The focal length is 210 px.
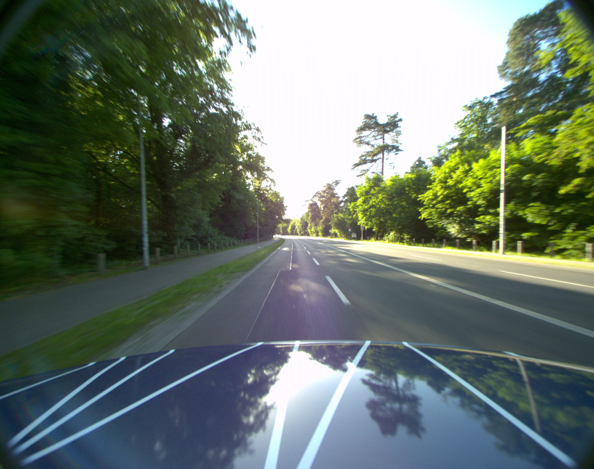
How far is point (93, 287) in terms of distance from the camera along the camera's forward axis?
276 inches

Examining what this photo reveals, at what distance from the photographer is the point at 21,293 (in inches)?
231

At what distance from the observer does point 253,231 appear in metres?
44.9

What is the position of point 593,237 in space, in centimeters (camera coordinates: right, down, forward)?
(1505, 3, 1063)

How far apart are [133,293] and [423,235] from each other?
2900cm

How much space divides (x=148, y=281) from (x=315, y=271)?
21.7 feet

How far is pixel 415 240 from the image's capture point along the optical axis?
25258 mm

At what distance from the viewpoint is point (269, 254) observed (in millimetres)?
17618

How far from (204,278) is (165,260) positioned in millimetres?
7942

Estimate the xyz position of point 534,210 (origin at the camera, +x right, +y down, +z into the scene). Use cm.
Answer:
(1461, -160, 1287)

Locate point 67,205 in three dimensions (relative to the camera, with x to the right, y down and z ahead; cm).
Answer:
(-663, -90, 600)

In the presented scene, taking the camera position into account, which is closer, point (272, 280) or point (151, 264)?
point (272, 280)

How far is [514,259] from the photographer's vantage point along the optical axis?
11.8 metres

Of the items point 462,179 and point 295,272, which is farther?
point 462,179

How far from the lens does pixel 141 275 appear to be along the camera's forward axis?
8.93 m

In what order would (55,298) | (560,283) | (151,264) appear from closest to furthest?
(55,298) < (560,283) < (151,264)

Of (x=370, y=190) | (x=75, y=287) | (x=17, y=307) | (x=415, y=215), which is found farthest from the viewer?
(x=370, y=190)

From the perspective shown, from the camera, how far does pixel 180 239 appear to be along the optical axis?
16.3 m

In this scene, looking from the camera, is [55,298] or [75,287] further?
[75,287]

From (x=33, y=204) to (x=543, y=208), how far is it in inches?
909

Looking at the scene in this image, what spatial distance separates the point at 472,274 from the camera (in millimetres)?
7830

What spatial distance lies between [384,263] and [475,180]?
12386 millimetres

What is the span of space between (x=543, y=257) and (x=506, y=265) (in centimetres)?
743
